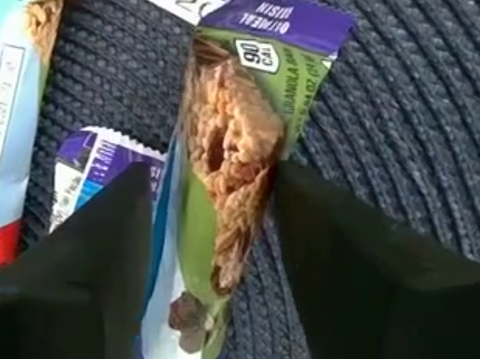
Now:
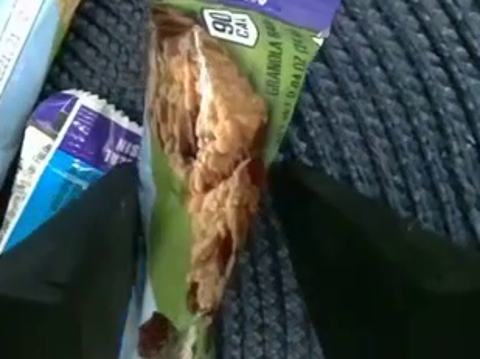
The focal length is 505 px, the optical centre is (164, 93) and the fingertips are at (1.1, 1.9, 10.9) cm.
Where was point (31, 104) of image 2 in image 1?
[32, 139]
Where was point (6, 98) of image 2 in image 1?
[11, 137]
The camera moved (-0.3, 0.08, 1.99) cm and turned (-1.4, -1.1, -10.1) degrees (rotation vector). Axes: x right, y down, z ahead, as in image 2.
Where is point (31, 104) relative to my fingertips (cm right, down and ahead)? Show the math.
Match in image 1: (32, 139)
Lens distortion: small
Without the rotation = (32, 139) rotated by (1.4, 1.1, 10.1) degrees = (38, 104)
Disparity in x = 38 - 31 = 7 px, too small to triangulate
Depth: about 11.5 cm
Right of the camera = (x - centre x) * depth / focal length = (31 - 164) * 11.5 / 505 = -3.0 cm
Down from the camera = (y - centre y) * depth / focal length = (104 - 93) * 11.5 / 505 = 0.3 cm
Offset = (right, down, depth) - fingertips = (-3.0, 0.3, 11.5) - (1.1, 1.9, 10.9) = (-4.1, -1.6, 0.6) cm
Between the fingers? maybe
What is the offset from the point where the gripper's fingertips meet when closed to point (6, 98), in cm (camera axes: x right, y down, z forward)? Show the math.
Match in image 1: (11, 137)
Lens distortion: small, but the point shifts too little to triangulate reliably
Depth: about 11.1 cm
Right of the camera = (x - centre x) * depth / focal length = (6 - 164) * 11.1 / 505 = -3.5 cm
Down from the camera = (y - centre y) * depth / focal length = (98 - 93) * 11.1 / 505 = 0.1 cm
Offset = (right, down, depth) - fingertips = (-3.5, 0.1, 11.1) - (1.1, 1.9, 10.9) = (-4.6, -1.8, 0.2) cm
Between the fingers? maybe
